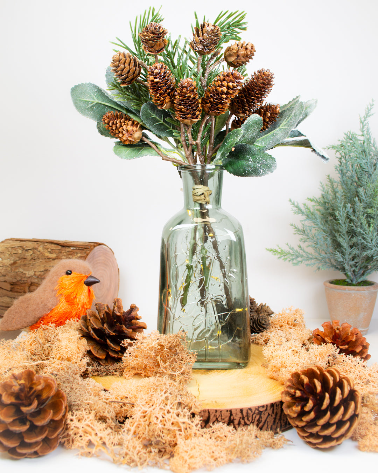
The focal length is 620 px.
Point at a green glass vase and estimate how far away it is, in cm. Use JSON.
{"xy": [206, 274], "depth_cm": 55.4}
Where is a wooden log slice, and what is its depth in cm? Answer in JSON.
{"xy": [233, 395], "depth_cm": 50.1}
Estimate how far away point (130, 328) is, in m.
0.578
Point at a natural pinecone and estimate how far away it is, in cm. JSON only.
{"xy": [322, 405], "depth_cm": 46.4}
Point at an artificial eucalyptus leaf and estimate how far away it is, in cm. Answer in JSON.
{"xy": [93, 101], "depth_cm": 57.7}
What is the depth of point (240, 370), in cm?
55.3
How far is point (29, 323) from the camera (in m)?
0.646
